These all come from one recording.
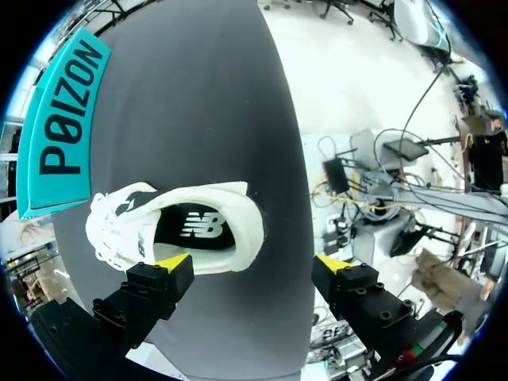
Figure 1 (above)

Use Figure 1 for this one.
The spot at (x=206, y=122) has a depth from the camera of 21.4 centimeters.
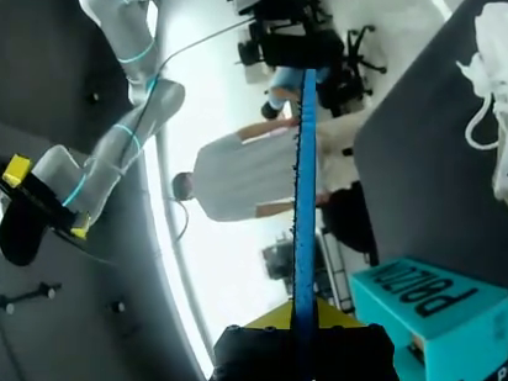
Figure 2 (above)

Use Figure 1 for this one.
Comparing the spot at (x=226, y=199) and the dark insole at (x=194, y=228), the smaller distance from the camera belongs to the spot at (x=226, y=199).
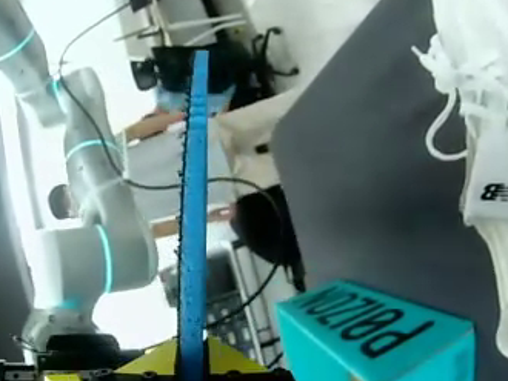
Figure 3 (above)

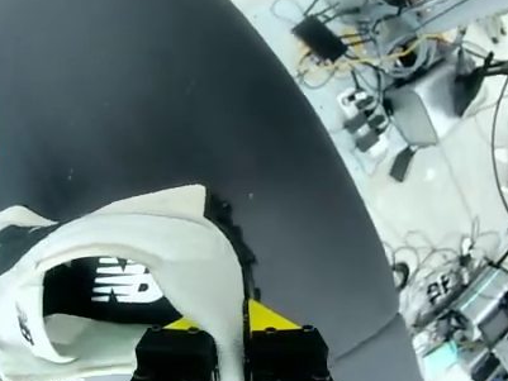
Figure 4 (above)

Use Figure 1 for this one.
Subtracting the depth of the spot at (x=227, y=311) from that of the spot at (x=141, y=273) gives -17.4 centimeters.
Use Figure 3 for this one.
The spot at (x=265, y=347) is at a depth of 308.4 centimeters.
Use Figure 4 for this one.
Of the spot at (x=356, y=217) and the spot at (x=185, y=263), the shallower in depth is the spot at (x=185, y=263).
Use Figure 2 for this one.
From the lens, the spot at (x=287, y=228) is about 312.1 centimeters away.
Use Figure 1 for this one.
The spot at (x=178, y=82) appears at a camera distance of 20.6 centimeters.
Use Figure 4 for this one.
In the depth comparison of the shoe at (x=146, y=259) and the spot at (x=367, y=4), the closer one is the shoe at (x=146, y=259).
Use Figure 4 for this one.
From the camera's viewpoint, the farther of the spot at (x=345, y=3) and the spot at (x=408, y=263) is the spot at (x=408, y=263).
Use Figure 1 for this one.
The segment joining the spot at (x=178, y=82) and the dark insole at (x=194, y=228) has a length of 22.9 centimeters.
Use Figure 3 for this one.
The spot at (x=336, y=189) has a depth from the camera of 60.9 centimeters.
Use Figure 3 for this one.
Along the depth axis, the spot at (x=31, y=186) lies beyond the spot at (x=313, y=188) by 209.3 centimeters.
